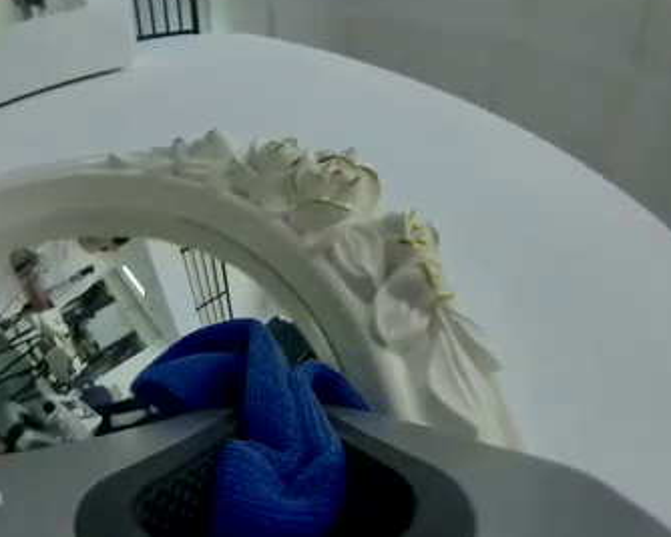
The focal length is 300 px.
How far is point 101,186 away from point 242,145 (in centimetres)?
12.3

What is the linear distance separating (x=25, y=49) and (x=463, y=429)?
53.83 inches

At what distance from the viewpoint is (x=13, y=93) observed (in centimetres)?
57.1

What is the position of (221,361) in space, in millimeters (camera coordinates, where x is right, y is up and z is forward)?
(-41, -35, 104)

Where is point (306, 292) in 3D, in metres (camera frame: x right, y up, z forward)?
(-0.015, -0.013, 0.160)

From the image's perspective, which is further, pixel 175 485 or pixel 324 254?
pixel 324 254

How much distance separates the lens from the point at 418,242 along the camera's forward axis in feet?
0.460

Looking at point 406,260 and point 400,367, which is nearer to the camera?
point 400,367

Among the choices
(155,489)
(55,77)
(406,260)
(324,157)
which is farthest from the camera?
(55,77)

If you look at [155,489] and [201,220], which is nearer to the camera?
[155,489]

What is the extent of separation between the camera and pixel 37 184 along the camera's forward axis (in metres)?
0.178

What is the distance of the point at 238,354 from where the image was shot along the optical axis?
107 millimetres

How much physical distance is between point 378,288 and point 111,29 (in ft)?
4.395

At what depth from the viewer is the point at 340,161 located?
0.580 feet

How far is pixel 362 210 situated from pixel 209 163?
118 millimetres

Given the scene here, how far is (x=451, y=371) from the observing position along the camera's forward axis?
4.26 inches

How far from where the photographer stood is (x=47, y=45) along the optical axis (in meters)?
0.583

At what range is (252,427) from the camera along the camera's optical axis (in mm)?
83

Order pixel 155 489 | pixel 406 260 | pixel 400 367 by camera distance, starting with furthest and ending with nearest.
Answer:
1. pixel 406 260
2. pixel 400 367
3. pixel 155 489

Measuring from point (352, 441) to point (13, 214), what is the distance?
1.055 feet

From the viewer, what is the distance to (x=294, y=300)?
17.5 centimetres

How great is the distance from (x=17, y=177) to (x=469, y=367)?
356 mm

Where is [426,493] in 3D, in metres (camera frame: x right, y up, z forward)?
(0.021, -0.047, 0.056)
